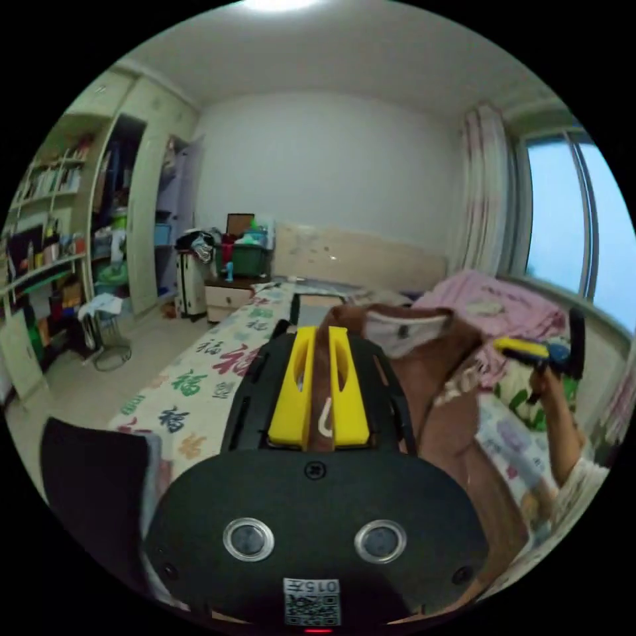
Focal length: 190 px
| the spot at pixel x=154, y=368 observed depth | 1.1 m |
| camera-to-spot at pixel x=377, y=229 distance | 1.8 m |
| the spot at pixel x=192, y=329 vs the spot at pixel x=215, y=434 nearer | The spot at pixel x=215, y=434 |
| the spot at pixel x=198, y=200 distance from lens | 1.7 m |
